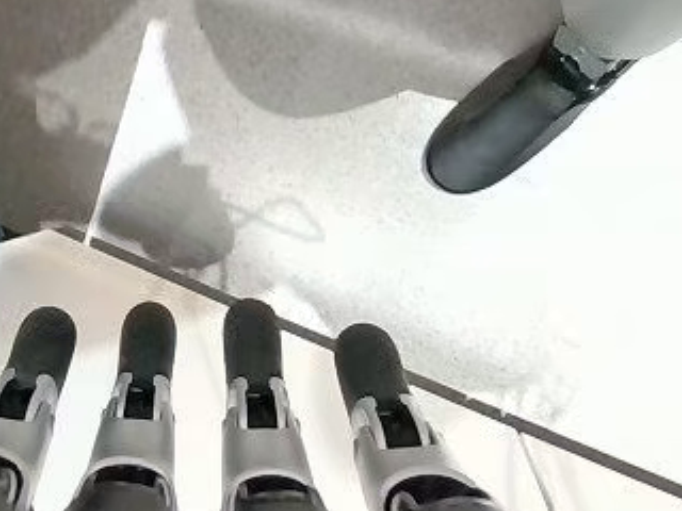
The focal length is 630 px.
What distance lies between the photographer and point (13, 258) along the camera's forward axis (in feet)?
1.307

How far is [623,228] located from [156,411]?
493mm

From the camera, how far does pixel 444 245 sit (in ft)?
1.825

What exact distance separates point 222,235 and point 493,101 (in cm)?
22.9

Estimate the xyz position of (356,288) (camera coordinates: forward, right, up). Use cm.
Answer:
(57.0, 1.3, -2.9)

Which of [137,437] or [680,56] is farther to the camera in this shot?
[680,56]

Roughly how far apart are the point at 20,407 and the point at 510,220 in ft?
1.611

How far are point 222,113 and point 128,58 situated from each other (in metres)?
0.096

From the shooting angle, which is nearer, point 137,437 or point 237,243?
point 137,437

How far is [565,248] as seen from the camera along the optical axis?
54.9 centimetres

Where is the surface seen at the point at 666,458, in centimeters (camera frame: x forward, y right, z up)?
(58.0, 25.2, -16.6)

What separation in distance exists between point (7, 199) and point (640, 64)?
52.9 cm

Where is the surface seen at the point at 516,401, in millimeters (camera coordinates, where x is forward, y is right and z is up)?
(585, 143, -125)

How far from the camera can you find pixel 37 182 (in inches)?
22.88

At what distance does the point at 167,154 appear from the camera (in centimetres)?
56.0

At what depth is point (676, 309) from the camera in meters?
0.553

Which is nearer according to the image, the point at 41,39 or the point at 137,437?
the point at 137,437

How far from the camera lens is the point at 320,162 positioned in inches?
21.64

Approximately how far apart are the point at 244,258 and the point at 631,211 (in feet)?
0.946

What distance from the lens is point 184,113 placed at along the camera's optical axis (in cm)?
55.0

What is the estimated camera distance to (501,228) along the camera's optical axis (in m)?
0.550
